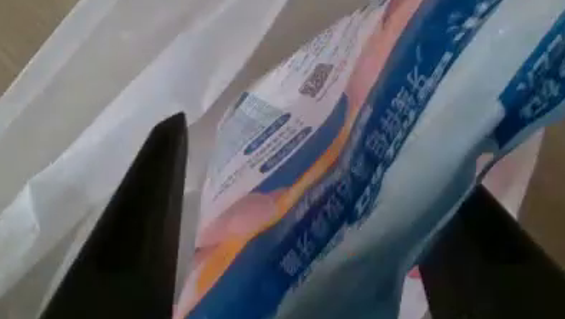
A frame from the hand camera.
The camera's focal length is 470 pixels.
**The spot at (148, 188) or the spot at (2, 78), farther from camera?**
spot at (2, 78)

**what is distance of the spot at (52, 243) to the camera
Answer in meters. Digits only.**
0.212

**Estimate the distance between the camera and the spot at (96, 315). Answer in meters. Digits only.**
0.071

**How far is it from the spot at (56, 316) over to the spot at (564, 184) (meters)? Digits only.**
0.221

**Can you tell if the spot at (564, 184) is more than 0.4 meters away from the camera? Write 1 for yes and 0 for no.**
0

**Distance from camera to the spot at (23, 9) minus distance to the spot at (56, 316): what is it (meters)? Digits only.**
0.221

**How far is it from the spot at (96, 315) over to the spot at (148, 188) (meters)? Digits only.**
0.031

